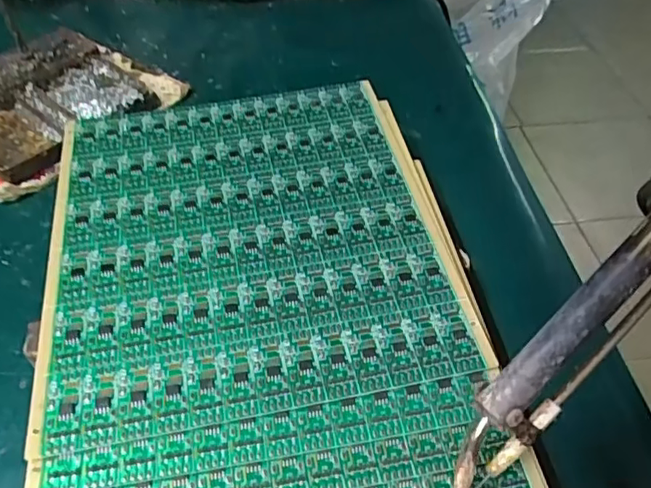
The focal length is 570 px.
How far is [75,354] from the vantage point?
21.3 cm

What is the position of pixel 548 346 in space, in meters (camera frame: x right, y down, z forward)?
(0.067, 0.031, 0.167)

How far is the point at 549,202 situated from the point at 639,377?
515 mm

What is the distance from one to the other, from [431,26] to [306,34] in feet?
0.368

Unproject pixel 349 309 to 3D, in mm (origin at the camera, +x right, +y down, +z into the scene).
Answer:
(10, 27, 224)

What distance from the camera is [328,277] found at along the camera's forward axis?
9.32 inches

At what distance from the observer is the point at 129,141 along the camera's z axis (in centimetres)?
30.4

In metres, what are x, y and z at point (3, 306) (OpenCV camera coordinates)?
(-0.162, 0.032, 0.293)

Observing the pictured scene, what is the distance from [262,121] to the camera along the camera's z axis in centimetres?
31.5

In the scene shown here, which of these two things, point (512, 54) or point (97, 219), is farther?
point (512, 54)

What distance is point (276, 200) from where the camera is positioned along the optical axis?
271 millimetres

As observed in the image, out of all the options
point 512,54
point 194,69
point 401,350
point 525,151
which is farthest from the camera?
point 525,151

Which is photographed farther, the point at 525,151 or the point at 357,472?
the point at 525,151

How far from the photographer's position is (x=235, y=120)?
31.6cm

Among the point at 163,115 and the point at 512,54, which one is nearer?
the point at 163,115

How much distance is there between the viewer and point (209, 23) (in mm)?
487

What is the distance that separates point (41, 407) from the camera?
196 millimetres

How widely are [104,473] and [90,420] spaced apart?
20 millimetres

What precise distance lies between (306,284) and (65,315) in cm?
9.5

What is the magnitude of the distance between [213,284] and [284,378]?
56mm

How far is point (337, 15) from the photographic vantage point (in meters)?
0.511

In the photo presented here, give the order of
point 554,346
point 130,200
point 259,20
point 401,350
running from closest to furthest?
point 554,346, point 401,350, point 130,200, point 259,20
